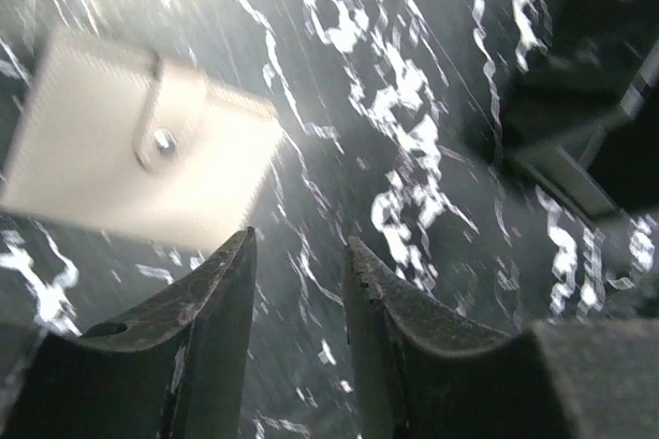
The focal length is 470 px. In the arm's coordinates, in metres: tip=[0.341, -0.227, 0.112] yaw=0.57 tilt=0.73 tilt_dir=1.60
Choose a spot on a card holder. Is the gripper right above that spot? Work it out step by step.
Card holder: at (145, 143)
Spot straight below the gripper: (223, 180)
Gap right in the picture: about -0.035 m
Gap up in the picture: about 0.022 m
Picture right, in the arm's axes = (cos(yaw), sin(yaw)) = (cos(0.57), sin(0.57)) = (0.842, 0.540)
Picture up, in the arm's axes = (-sin(yaw), cos(yaw)) = (-0.540, 0.842)
Move = gap right * picture right + gap up * picture up = -0.035 * (0.842, 0.540) + 0.022 * (-0.540, 0.842) = (-0.041, 0.000) m
New position = tip + move = (0.341, -0.227) + (-0.041, 0.000) = (0.300, -0.227) m
Distance to move = sqrt((-0.041)^2 + 0.000^2) = 0.041 m
Lined up (within 0.02 m)? 0.041 >= 0.02, so no
